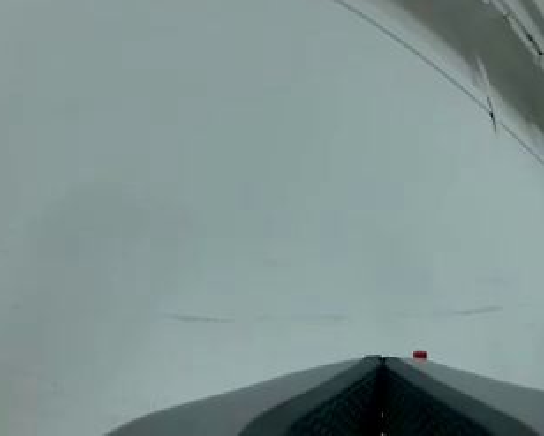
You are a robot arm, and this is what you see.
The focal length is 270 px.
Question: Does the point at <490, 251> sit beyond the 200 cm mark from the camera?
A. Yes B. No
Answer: B

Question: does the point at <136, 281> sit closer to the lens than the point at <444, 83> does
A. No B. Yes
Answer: B

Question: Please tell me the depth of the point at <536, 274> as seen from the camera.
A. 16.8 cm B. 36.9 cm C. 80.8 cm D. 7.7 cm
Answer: C

